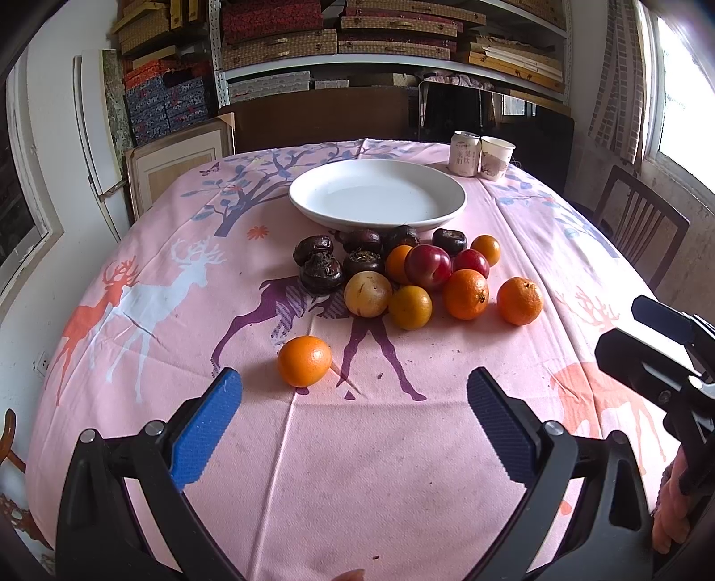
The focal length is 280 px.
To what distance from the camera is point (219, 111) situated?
3.194 feet

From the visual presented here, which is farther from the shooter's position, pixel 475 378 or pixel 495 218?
pixel 495 218

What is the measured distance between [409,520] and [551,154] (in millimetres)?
1703

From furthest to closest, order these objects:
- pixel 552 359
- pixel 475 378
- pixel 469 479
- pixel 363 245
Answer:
pixel 363 245, pixel 552 359, pixel 469 479, pixel 475 378

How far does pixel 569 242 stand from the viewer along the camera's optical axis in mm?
322

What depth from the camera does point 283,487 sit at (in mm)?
137

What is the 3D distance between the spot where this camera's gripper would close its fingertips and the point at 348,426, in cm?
6.7

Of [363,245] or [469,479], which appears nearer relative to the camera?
[469,479]

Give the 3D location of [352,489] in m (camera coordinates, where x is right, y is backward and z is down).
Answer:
(-0.001, -0.137, 0.119)

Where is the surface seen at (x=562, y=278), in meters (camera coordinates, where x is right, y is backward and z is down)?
(0.262, -0.272, -0.019)

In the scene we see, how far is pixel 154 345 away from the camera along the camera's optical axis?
215mm

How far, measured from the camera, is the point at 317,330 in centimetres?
23.5

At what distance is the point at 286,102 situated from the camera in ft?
3.298

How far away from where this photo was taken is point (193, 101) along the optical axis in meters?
0.954

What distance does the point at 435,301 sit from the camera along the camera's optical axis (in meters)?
0.251

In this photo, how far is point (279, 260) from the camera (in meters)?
0.305

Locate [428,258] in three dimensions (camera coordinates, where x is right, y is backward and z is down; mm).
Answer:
(62, -221, -29)

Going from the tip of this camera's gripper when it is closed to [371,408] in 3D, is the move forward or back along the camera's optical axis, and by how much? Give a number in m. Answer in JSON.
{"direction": "forward", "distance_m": 0.049}

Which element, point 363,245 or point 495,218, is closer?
point 363,245

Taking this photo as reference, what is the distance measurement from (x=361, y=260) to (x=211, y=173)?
53.8 cm

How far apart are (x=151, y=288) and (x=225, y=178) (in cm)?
36.3

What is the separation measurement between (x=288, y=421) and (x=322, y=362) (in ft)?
0.161

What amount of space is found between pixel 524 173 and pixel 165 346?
74.8cm

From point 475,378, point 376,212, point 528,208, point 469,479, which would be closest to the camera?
point 475,378

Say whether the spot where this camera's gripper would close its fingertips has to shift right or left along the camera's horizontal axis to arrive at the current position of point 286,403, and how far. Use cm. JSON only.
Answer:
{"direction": "left", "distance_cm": 4.8}

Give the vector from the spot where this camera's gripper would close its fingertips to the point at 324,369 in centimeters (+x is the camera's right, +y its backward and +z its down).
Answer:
(-2.0, -5.8, 1.8)

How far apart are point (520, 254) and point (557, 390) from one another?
195 millimetres
